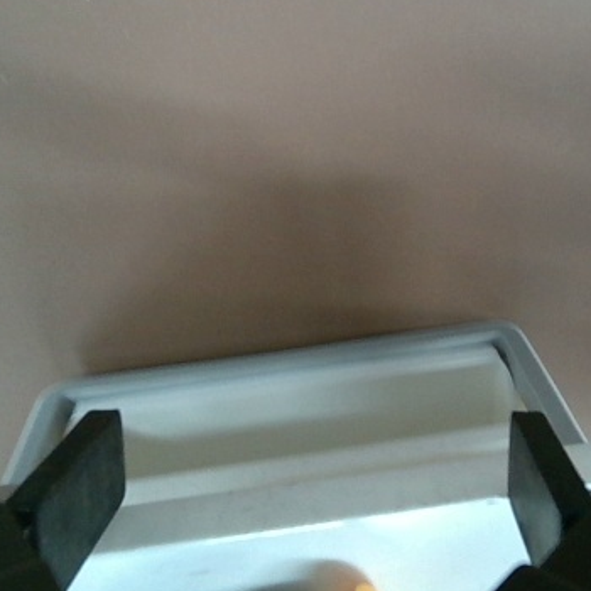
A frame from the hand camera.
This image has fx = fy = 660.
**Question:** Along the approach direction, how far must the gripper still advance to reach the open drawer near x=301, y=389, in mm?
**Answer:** Looks like 210 mm.

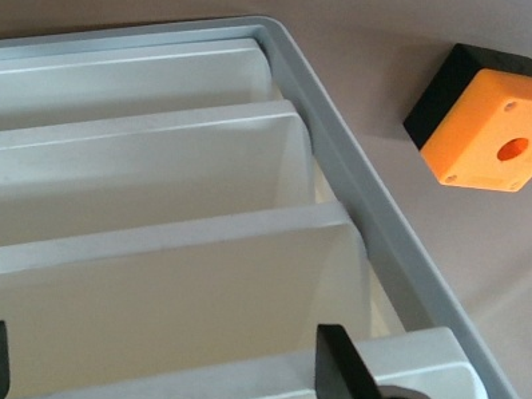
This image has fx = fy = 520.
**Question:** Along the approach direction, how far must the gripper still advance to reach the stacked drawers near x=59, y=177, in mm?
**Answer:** Looks like 97 mm.

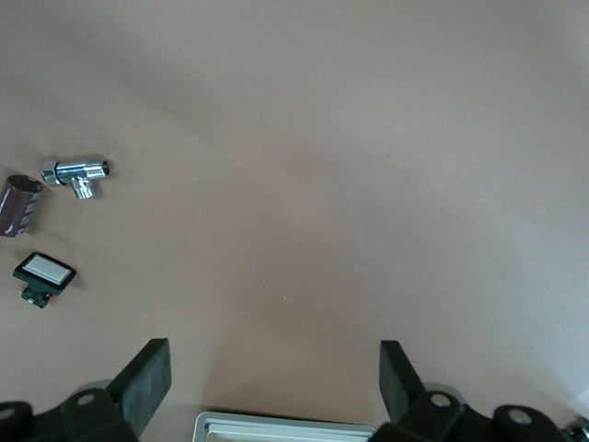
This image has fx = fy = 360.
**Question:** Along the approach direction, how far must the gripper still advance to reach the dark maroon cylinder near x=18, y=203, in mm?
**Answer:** Looks like 197 mm.

